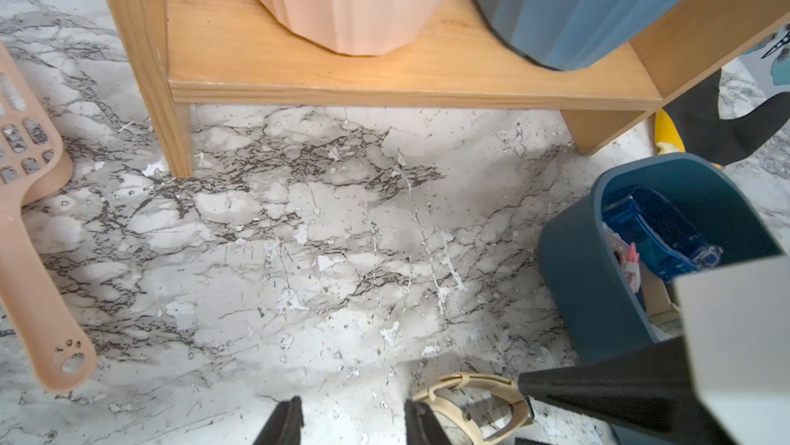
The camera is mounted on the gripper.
forward reach from the gripper tips to the dark teal storage box located at (608, 322) ... 9.8 cm
the dark teal storage box located at (608, 322) lateral offset from the fingertips ... Right: 16.2 cm
